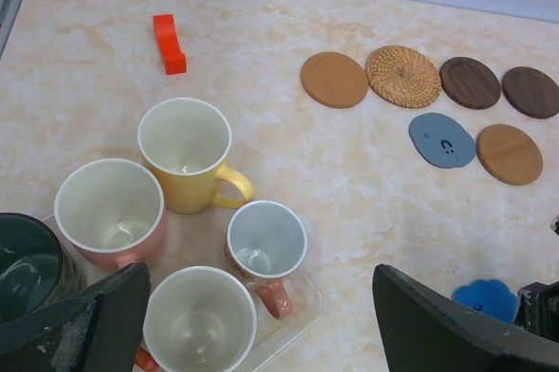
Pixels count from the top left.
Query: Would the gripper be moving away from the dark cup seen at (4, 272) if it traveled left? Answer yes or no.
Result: No.
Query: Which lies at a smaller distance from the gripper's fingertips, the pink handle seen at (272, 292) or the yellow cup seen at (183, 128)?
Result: pink handle
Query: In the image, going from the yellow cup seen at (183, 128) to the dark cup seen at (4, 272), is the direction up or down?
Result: down
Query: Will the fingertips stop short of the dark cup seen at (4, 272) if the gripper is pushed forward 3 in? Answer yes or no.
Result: Yes.
